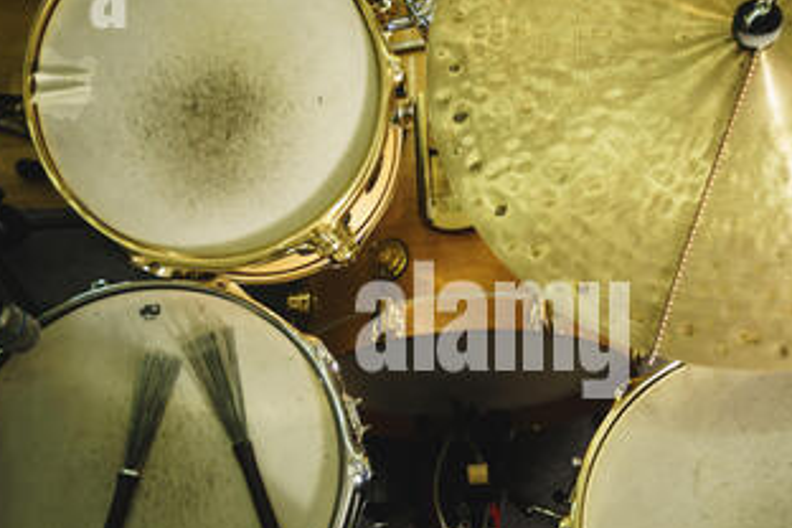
I want to know how far the hanging chain is from the camera. [meters] Number only. Answer: 0.534
Figure out the length of the hanging chain. [meters] Number only. Answer: 0.233
